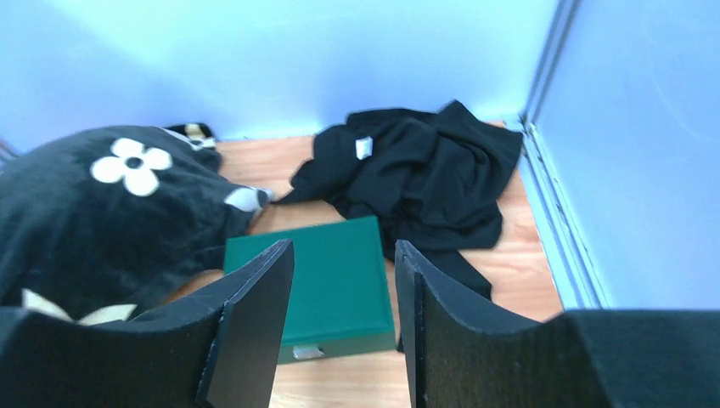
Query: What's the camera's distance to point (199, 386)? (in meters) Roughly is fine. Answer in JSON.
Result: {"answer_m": 0.06}
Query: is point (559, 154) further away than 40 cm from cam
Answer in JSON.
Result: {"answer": true}
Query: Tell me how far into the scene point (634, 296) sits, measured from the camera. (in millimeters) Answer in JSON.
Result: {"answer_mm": 495}
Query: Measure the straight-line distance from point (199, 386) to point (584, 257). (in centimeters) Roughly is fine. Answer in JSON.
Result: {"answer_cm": 66}
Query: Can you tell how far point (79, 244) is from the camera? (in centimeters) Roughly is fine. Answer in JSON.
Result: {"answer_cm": 47}
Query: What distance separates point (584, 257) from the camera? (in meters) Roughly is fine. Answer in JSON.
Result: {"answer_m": 0.59}
